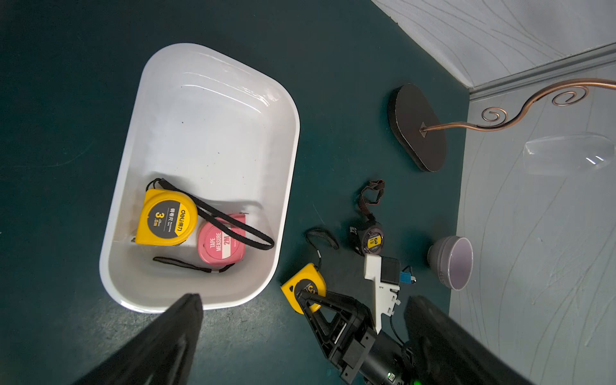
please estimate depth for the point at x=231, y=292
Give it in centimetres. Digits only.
24.9

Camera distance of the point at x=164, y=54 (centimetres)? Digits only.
19.6

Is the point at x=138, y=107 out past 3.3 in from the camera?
yes

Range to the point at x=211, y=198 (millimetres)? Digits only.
278

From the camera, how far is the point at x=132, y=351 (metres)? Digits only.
0.065

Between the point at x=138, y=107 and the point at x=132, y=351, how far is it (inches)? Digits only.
7.5

